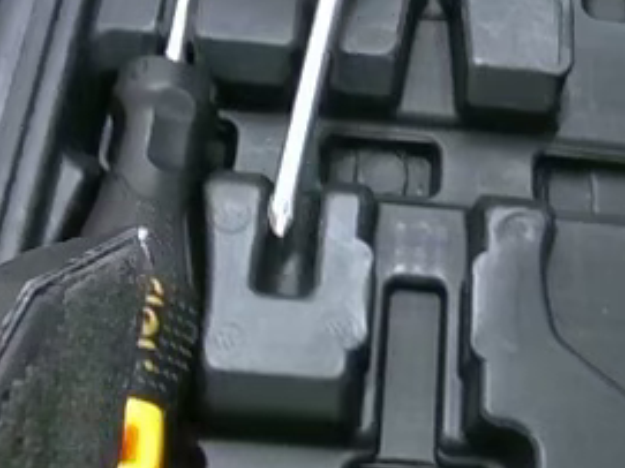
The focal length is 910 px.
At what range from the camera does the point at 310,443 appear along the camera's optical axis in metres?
0.15

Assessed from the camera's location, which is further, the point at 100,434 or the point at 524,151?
the point at 524,151

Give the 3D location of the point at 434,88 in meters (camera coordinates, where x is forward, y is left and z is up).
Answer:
(0.189, -0.025, 0.030)

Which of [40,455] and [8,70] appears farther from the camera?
[8,70]

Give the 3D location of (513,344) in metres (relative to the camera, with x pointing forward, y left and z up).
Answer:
(0.153, -0.034, -0.019)

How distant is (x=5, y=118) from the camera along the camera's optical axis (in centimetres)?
16.4

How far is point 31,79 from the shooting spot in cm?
16.8

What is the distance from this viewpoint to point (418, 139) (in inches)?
7.32

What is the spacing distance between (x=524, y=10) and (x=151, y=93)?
7.7 centimetres

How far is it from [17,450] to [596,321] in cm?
11.9

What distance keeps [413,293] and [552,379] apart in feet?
0.10

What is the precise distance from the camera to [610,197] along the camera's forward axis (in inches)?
7.13

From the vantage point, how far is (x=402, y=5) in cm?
18.8

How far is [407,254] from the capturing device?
17.0 centimetres

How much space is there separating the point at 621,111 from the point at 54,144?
11.1 cm

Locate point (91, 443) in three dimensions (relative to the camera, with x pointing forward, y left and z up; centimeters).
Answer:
(8.6, 2.0, -1.9)

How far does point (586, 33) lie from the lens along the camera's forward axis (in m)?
0.20

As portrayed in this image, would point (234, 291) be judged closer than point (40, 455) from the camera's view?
No

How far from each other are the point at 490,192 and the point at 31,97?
0.09 m

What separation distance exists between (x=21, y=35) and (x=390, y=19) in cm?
6.9

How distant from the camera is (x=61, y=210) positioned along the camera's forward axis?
0.16 meters
